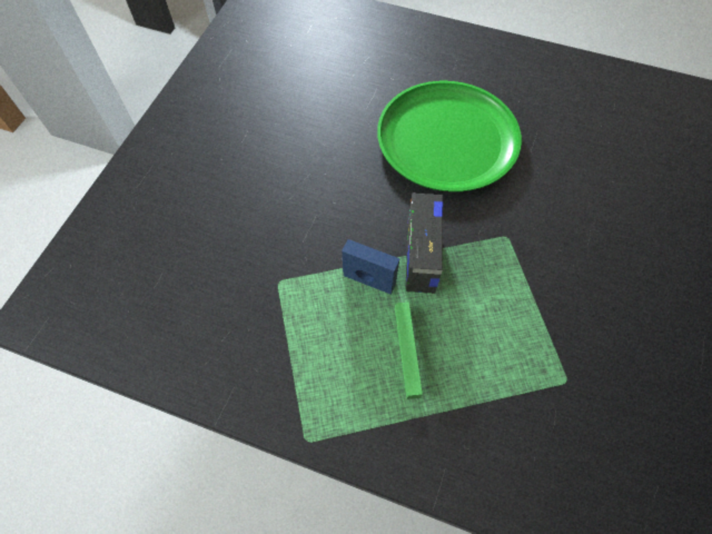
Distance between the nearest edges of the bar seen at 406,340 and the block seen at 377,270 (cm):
2.2 cm
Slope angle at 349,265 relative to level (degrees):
90 deg
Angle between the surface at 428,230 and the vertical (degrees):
90 deg
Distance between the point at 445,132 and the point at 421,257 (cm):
29.7 cm
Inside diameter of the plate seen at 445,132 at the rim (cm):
22.9 cm
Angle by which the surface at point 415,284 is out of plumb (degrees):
0 deg
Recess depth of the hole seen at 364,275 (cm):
0.8 cm
